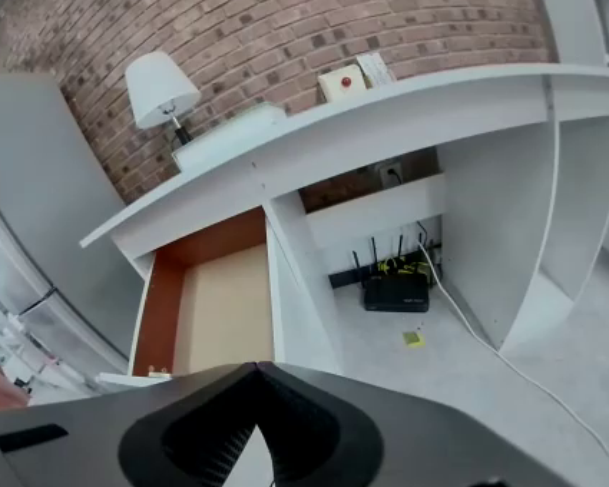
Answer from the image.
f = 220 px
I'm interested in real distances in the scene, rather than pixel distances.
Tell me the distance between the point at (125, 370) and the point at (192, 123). 89.0 cm
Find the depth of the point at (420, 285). 80.2 cm
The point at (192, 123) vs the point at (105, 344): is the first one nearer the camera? no
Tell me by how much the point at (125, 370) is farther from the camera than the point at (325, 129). 23.0 cm
